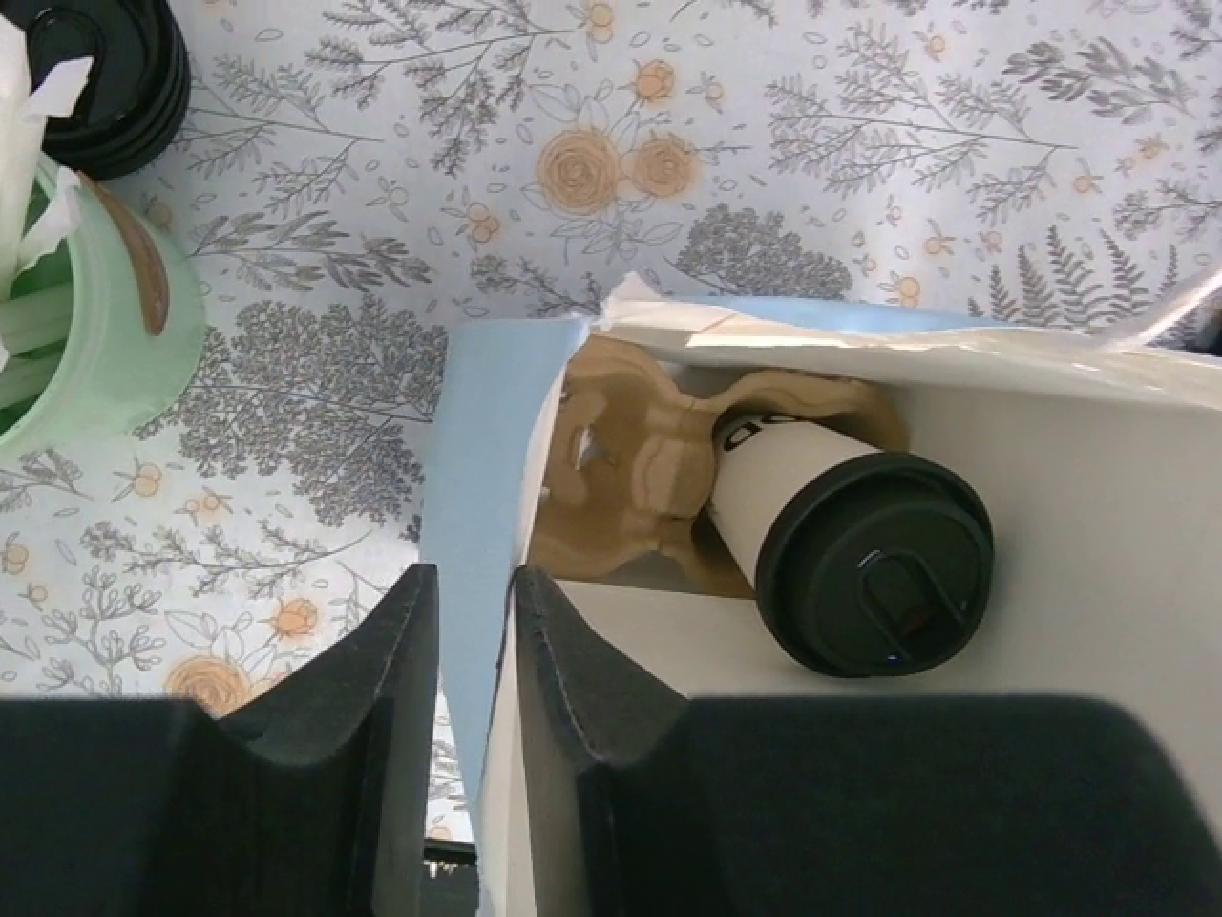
<question>What is the depth value of the black lid seen at (873, 574)? Reply in plain English.</question>
<answer>27.9 cm.</answer>
<question>Does the width of the black lid seen at (873, 574) exceed 14 cm? Write 1 for yes and 0 for no.</question>
<answer>0</answer>
<question>Can you tell how far the mint-green cup seen at (126, 371) is from the camera? Reply in plain English.</question>
<answer>The mint-green cup seen at (126, 371) sits about 27.4 cm away.</answer>
<question>Straight-line distance, the black lid seen at (873, 574) to the mint-green cup seen at (126, 371)? Reply in plain English.</question>
<answer>About 26.2 cm, straight-line.</answer>
